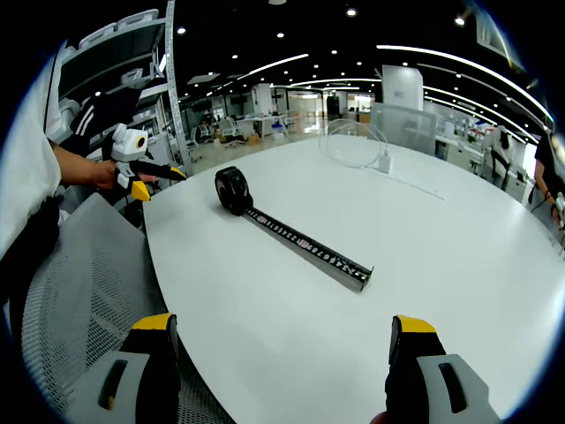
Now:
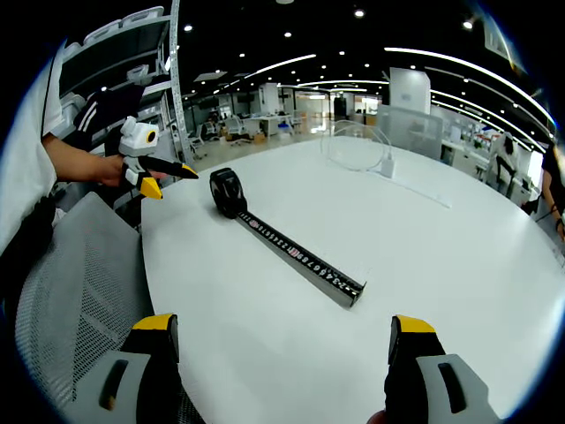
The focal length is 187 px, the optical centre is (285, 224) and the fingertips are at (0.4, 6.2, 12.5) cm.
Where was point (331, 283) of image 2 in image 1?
[341, 270]
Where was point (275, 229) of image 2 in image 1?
[283, 223]
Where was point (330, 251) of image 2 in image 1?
[338, 243]
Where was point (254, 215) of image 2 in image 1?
[261, 212]
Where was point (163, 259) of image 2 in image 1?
[169, 258]
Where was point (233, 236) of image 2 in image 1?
[240, 232]
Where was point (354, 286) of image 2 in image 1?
[363, 271]
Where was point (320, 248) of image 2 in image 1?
[328, 239]
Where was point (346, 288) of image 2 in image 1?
[355, 273]
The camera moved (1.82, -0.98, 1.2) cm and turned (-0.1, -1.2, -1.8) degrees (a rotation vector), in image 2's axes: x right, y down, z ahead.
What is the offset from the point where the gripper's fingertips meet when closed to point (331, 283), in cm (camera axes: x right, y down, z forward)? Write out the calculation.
Match in image 1: (341, 270)
Lens distortion: small
Corrected for the turn = (341, 270) rotated by (0.1, 1.2, 1.8) degrees = (344, 272)
Parallax in x = 344 − 331 = 13 px
Pixels from centre = 344 − 285 = 59 px
Depth = (focal length × move right − pixels from centre × move ahead) / parallax = (187 × 1.82 − 59 × 1.2) / 13 = (340.34 − 70.8) / 13 = 269.54 / 13 = 20.7 cm
Right of the camera ≈ 5.4 cm
Down from the camera ≈ 6.9 cm
From the fingertips = (right, down, depth) − fingertips = (5.4, 6.9, 20.7) − (0.4, 6.2, 12.5) = (5.0, 0.7, 8.2) cm
Would closing now pinch that exact spot? no
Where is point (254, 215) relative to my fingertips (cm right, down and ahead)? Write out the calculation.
Match in image 1: (261, 212)
Lens distortion: small
Corrected for the turn = (261, 212) rotated by (0.1, 1.2, 1.8) degrees = (265, 211)
Parallax in x = 265 − 254 = 11 px
Pixels from centre = 265 − 285 = -20 px
Depth = (focal length × move right − pixels from centre × move ahead) / parallax = (187 × 1.82 − (-20) × 1.2) / 11 = (340.34 − (-24)) / 11 = 364.34 / 11 = 33.1 cm
Right of the camera = (x − centre x) × depth / focal length = (254 − 285) × 33.1 / 187 = -5.5 cm
Down from the camera = (y − centre y) × depth / focal length = (215 − 224) × 33.1 / 187 = -1.6 cm
From the fingertips = (right, down, depth) − fingertips = (-5.5, -1.6, 33.1) − (0.4, 6.2, 12.5) = (-5.9, -7.8, 20.6) cm
Would closing now pinch that exact spot? no
